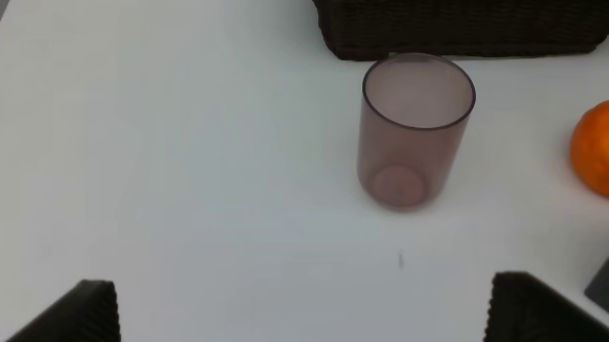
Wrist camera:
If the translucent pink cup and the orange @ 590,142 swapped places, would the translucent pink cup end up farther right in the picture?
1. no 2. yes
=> 2
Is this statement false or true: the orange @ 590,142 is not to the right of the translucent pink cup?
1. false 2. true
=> 1
